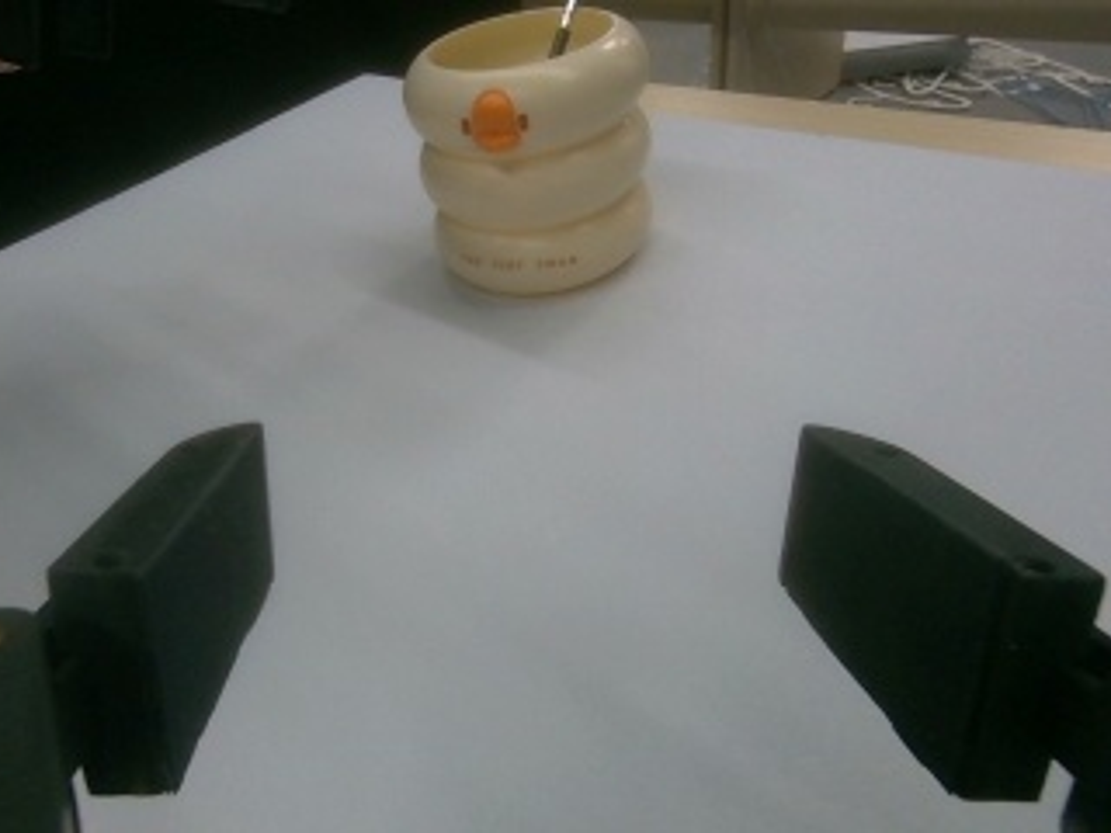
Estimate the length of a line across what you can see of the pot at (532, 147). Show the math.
Actual size: about 9.6 cm
Opposite edges: (420, 169), (647, 136)
Size in the image = sqrt((647 - 420)^2 + (169 - 136)^2) = 229 px
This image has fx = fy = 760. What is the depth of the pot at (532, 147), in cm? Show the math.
Depth = focal length * actual size / size in the image = 760 * 9.6 / 229 = 31.9 cm
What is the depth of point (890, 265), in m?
0.314
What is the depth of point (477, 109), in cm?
28.4
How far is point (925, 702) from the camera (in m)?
0.076
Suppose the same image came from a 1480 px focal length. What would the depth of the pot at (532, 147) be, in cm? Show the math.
Depth = focal length * actual size / size in the image = 1480 * 9.6 / 229 = 62.0 cm
